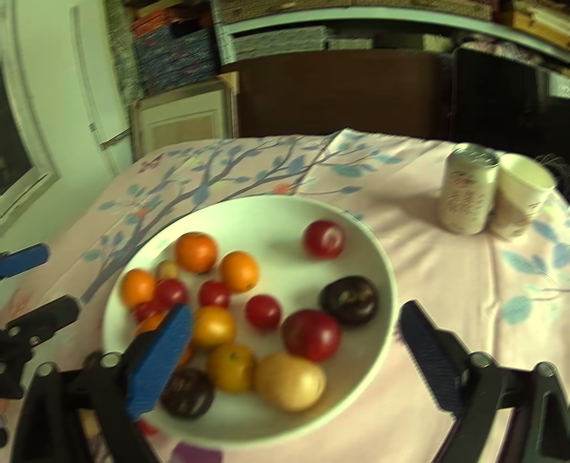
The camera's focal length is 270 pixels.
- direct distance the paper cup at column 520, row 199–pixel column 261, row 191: 33.2cm.
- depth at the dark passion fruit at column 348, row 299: 19.1cm.
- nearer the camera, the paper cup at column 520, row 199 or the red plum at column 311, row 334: The red plum.
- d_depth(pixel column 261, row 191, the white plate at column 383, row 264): 17.6cm.
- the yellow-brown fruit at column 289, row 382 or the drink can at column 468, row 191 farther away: The drink can.
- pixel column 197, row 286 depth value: 25.2cm.
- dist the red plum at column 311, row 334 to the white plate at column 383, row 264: 8.5cm.
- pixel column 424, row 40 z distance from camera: 71.2cm.
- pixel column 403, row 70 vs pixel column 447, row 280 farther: Pixel column 403, row 70.
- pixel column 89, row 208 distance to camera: 42.8cm.
